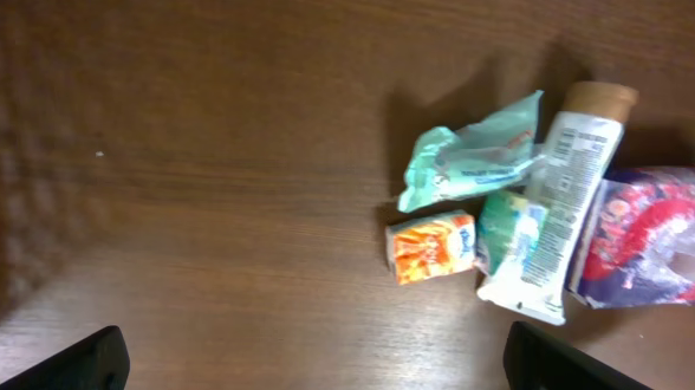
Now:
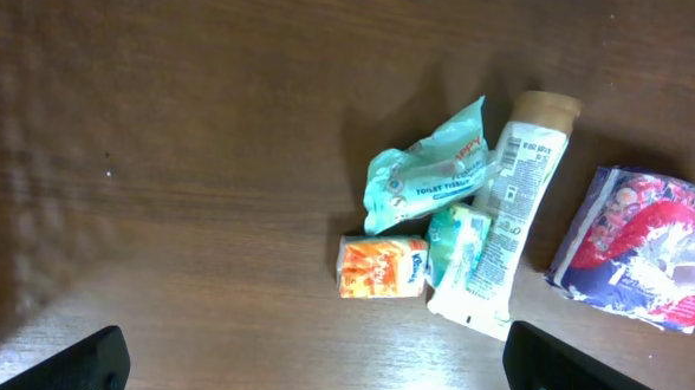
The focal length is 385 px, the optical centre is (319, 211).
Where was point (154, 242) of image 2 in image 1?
[148, 224]
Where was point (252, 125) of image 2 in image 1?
[247, 104]
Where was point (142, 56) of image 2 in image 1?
[132, 31]
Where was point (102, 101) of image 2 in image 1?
[91, 78]
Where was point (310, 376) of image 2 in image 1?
[307, 358]
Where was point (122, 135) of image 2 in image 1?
[113, 114]
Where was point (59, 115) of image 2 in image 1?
[47, 93]
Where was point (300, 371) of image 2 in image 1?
[297, 353]
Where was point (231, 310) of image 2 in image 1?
[227, 292]
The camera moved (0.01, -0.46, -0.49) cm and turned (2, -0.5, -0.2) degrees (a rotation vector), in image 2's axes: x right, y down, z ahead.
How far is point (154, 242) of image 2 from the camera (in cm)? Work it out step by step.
Match in image 1: (148, 224)
Lens distortion: small
Corrected for the turn = (148, 224) rotated by (-2, 0.5, 0.2) degrees = (152, 237)
Shift in y = 237 − 242 = -5 px, too small to triangulate
Depth by eye ≈ 32.9 cm
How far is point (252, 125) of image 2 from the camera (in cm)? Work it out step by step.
Match in image 1: (247, 104)
Lens distortion: small
Corrected for the turn = (247, 104) rotated by (-2, 0.5, 0.2) degrees = (251, 118)
Shift in y = 118 − 125 = -7 px, too small to triangulate
Depth by eye ≈ 31.4 cm
